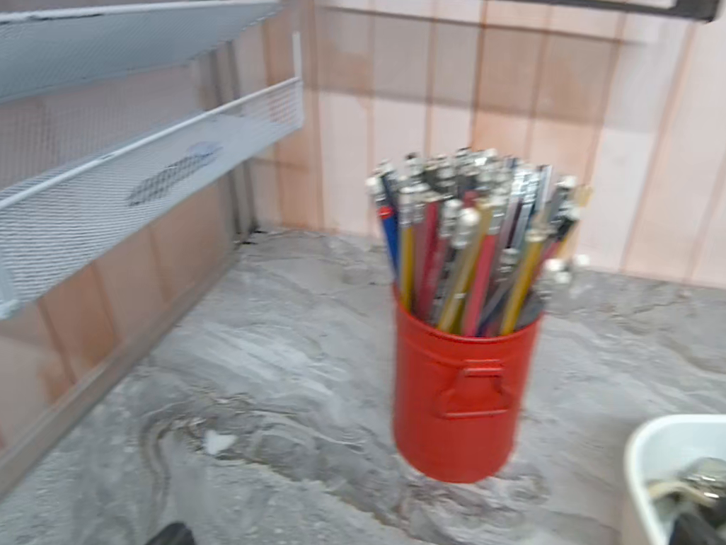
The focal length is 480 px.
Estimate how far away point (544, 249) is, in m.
0.221
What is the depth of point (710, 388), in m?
0.393
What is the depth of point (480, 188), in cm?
23.1
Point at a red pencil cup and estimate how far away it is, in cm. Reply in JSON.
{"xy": [460, 376], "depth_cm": 25.7}
